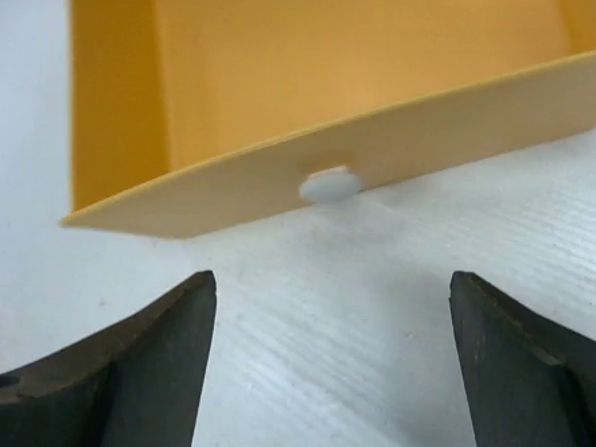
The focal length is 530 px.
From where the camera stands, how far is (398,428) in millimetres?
192

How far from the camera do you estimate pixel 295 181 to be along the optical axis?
188 millimetres

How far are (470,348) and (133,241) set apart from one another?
185mm

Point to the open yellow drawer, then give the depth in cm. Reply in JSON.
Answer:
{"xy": [343, 27], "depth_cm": 23.3}

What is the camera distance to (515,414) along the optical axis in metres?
0.095

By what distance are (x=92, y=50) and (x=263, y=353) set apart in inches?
5.75

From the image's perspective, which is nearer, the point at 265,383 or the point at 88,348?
the point at 88,348

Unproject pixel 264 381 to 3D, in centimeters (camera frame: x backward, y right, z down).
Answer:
(-21.9, -1.3, 6.4)

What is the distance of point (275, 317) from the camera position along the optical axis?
0.222 m

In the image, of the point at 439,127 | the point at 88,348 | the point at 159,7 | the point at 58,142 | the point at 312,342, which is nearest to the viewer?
the point at 88,348

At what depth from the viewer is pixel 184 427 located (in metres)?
0.123

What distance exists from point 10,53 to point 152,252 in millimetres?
183

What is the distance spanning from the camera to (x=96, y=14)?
0.765 ft

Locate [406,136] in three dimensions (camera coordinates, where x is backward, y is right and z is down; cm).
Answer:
(-16.0, 3.4, -2.7)

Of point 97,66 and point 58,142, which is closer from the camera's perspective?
point 97,66

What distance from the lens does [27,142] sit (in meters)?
0.315

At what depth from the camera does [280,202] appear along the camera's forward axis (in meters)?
0.211

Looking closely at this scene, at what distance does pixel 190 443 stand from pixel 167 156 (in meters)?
0.152
